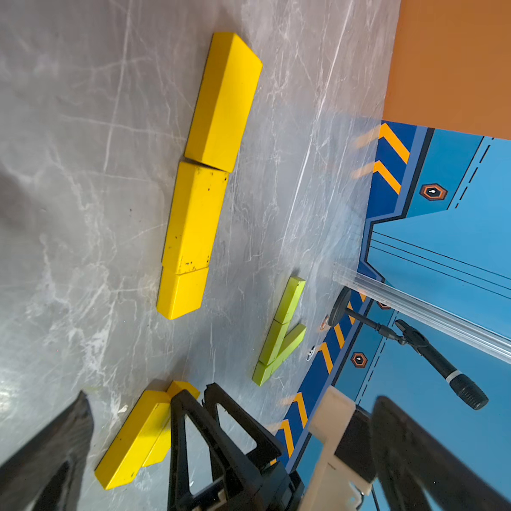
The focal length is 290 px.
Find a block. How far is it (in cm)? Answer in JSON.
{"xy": [233, 68], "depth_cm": 14.6}
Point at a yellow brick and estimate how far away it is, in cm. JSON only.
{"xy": [179, 293], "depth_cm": 17.7}
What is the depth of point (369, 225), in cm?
72.2
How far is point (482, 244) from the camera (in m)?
0.573
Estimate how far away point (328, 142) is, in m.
0.320
